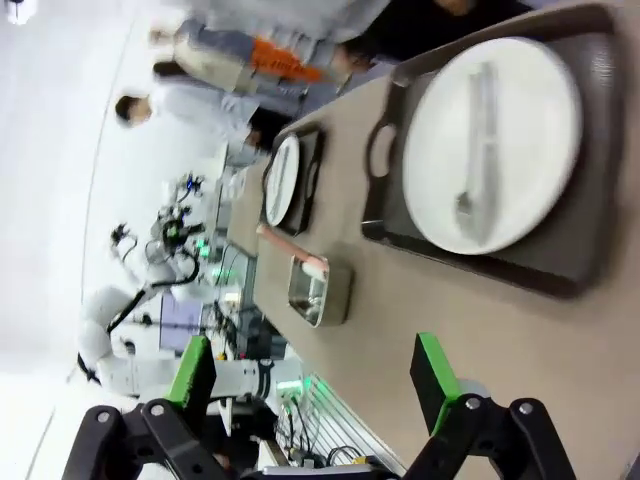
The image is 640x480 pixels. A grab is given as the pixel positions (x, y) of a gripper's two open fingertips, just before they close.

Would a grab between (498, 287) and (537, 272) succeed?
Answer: No

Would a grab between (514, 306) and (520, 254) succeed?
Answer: Yes

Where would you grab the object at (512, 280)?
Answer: [[518, 311], [523, 253]]

